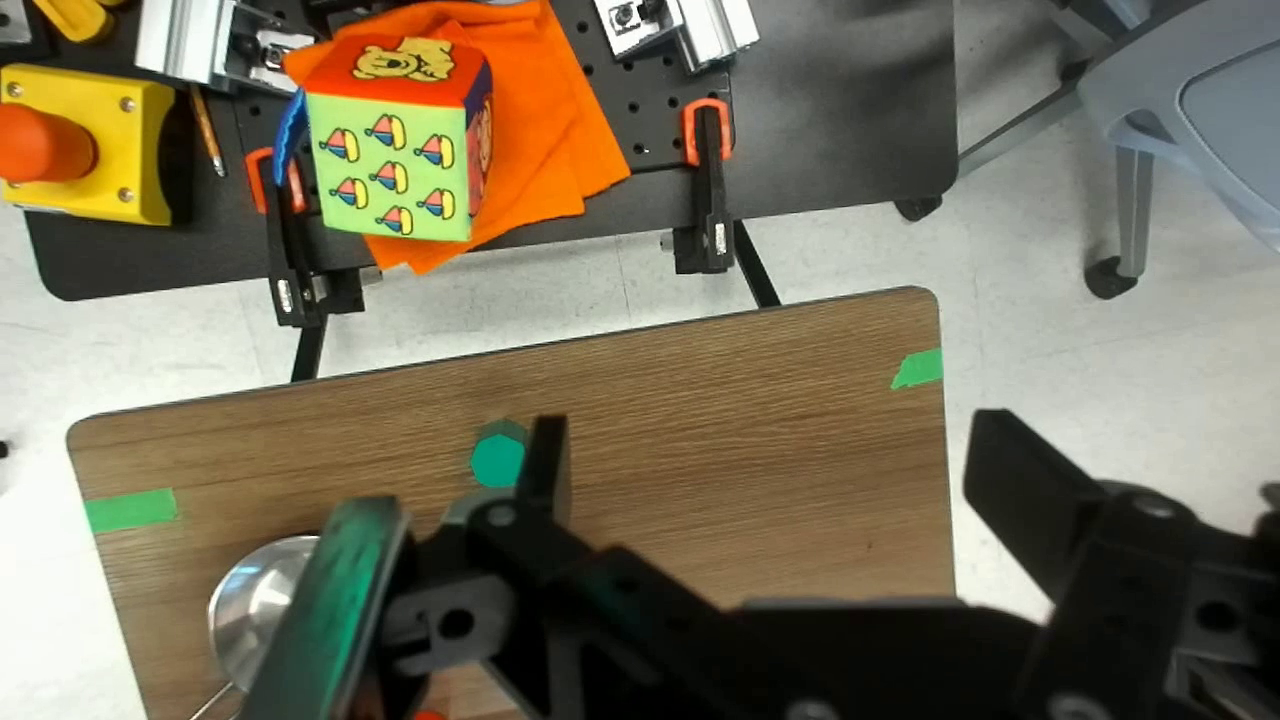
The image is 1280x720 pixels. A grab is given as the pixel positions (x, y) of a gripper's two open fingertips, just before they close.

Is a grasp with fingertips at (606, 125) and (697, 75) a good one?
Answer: No

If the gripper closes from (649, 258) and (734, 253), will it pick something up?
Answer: No

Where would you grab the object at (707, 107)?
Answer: [[682, 191], [732, 184]]

